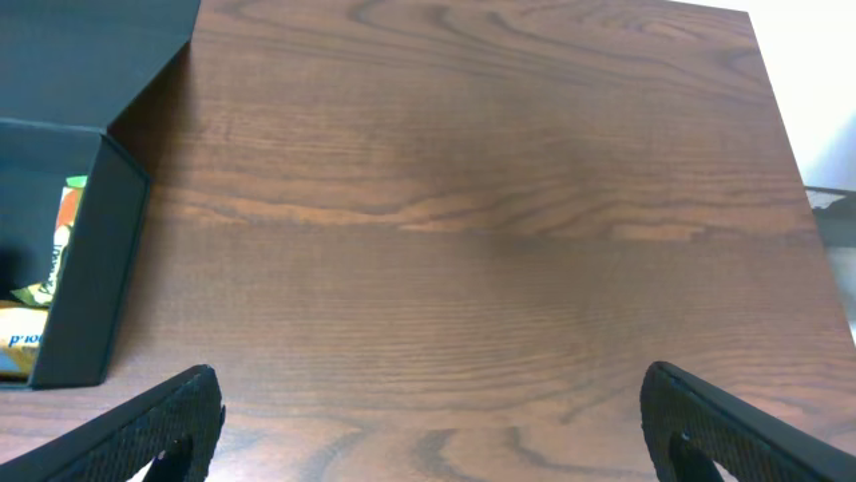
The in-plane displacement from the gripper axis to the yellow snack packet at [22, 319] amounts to 0.303m to the left and 0.117m down.
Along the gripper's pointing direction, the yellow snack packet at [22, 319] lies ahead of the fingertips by 0.194m.
